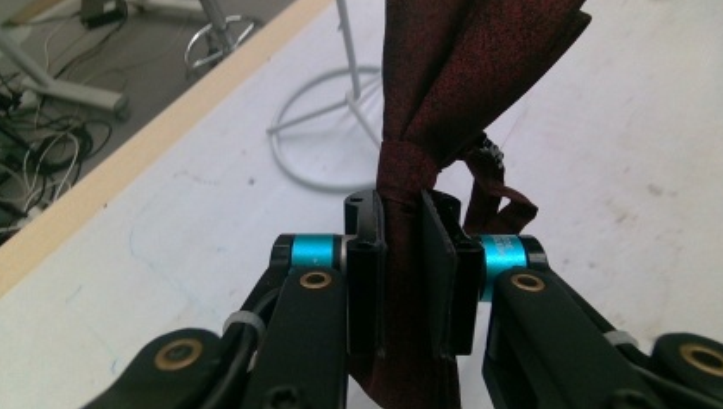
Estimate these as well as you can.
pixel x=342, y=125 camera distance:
0.31 meters.
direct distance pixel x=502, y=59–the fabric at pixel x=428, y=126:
0.02 meters.
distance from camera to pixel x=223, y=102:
0.35 meters.
